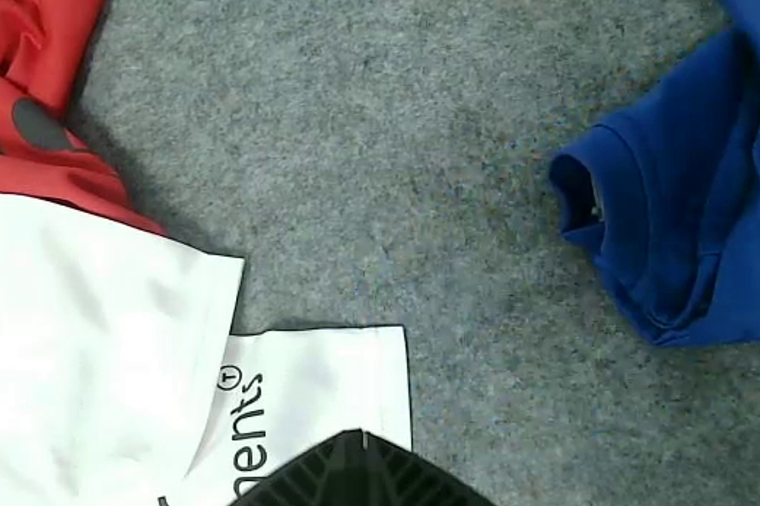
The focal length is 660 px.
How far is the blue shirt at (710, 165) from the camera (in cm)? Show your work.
Actual size ≈ 11.4 cm
Edge pixels: (710, 40), (710, 343)
Size in pixels = 343 − 40 = 303 px
Distance = focal length × actual size ÷ size in pixels = 660 × 11.4 ÷ 303 = 24.8 cm
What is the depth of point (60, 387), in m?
0.26
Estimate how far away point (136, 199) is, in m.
0.30
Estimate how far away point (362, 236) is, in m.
0.28
